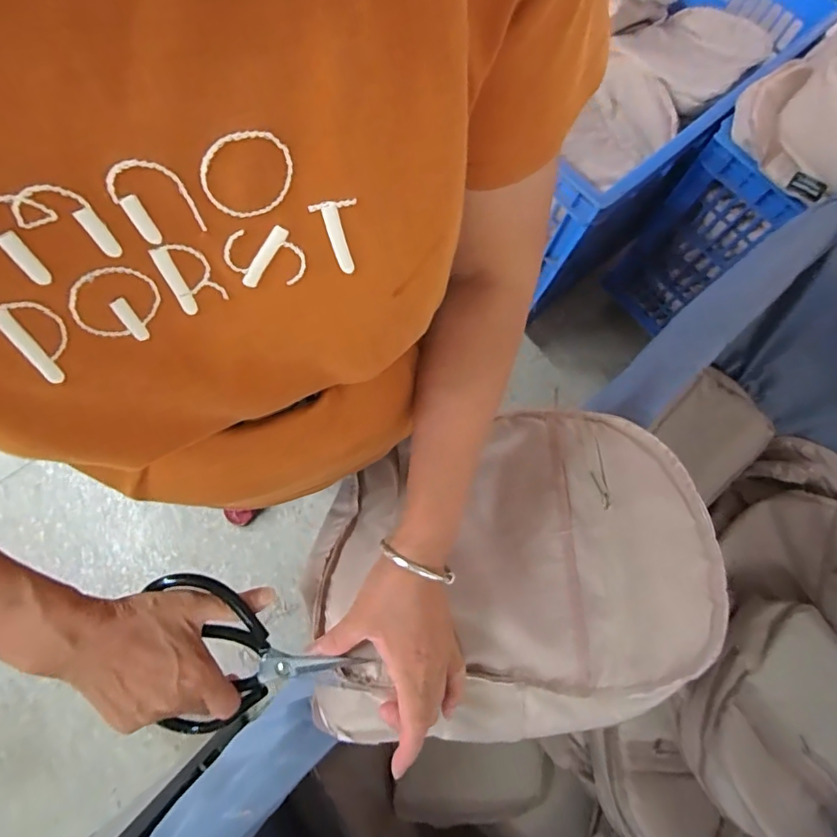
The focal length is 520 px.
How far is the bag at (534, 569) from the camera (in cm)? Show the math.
Opposite edges: (303, 579), (726, 577)
True span ≈ 39.6 cm
Span in the image = √((726 - 303)² + (579 - 577)²) = 423 px
Depth = focal length × true span / span in the image = 520 × 39.6 / 423 = 48.7 cm
